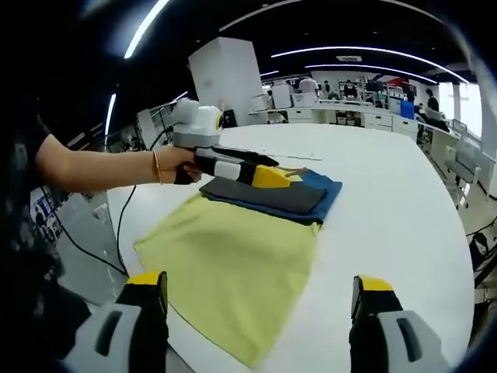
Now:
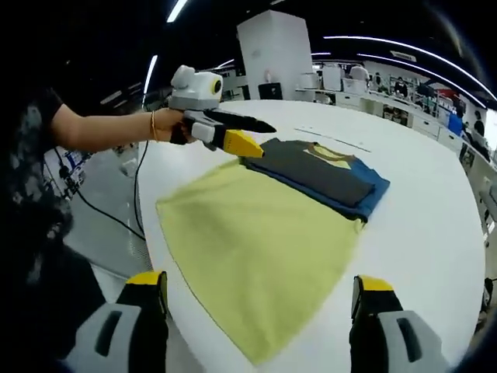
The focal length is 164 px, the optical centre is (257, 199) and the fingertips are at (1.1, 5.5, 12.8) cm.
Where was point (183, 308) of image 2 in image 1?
[173, 327]
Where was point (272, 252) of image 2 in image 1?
[242, 268]
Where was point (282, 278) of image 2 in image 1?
[255, 288]
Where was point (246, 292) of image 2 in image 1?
[227, 305]
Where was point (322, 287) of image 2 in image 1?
[293, 290]
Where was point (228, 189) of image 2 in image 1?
[198, 220]
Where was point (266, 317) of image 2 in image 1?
[249, 324]
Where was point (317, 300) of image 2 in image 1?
[290, 302]
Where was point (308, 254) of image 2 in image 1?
[274, 264]
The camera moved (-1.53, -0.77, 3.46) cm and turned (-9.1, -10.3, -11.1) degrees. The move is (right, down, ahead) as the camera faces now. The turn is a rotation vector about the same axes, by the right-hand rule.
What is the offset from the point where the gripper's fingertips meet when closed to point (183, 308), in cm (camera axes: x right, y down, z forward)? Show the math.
In image 1: (173, 327)
Lens distortion: too large to triangulate
Depth by eye: about 16.0 cm
Right of the camera: about -9.5 cm
Down from the camera: about 13.9 cm
Offset = (right, down, depth) - fingertips = (-9.5, 13.9, 16.0) - (1.1, 5.5, 12.8) = (-10.6, 8.4, 3.2) cm
Between the fingers? no
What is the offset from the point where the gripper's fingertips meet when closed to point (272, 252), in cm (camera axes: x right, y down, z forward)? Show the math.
In image 1: (242, 268)
Lens distortion: too large to triangulate
Depth by eye: about 20.6 cm
Right of the camera: about 1.9 cm
Down from the camera: about 6.9 cm
Offset = (right, down, depth) - fingertips = (1.9, 6.9, 20.6) - (1.1, 5.5, 12.8) = (0.8, 1.4, 7.8) cm
Between the fingers? no
